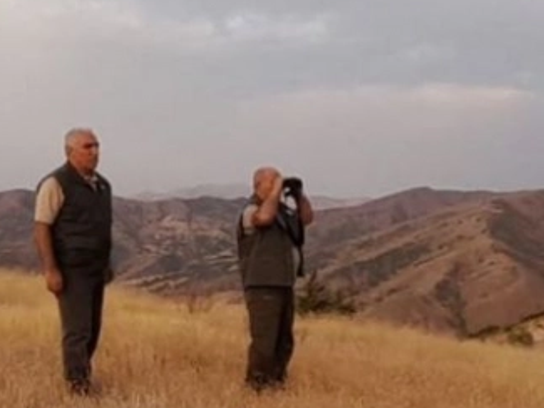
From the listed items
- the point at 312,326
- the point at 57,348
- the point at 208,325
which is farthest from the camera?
the point at 312,326

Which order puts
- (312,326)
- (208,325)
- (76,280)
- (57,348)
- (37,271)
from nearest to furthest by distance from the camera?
1. (76,280)
2. (57,348)
3. (208,325)
4. (312,326)
5. (37,271)

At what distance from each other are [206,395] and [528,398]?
3465mm

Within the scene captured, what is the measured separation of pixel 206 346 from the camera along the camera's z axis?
10.2 metres

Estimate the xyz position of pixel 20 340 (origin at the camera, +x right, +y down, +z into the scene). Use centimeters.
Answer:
(-253, 138, 987)

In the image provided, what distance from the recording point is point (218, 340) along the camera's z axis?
10860 mm

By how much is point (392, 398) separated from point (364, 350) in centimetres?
392

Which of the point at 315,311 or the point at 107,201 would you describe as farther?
the point at 315,311

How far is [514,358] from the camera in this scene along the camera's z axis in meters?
14.0

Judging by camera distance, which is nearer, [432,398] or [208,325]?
[432,398]

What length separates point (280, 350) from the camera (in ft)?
27.8

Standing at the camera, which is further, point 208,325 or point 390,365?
point 208,325

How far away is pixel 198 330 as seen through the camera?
11.5 meters

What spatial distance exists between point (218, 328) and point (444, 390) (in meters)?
4.23

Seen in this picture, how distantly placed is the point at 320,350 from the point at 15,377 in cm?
486

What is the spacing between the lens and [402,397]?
849 cm

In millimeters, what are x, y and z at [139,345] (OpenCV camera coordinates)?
(-1339, 1433, 9905)

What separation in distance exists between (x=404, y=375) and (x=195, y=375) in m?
2.49

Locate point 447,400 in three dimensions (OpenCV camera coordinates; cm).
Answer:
(154, 172, 853)

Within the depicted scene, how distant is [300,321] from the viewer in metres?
16.3

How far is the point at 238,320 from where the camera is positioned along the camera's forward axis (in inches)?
584

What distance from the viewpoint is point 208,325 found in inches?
509

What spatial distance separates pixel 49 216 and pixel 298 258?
90.4 inches
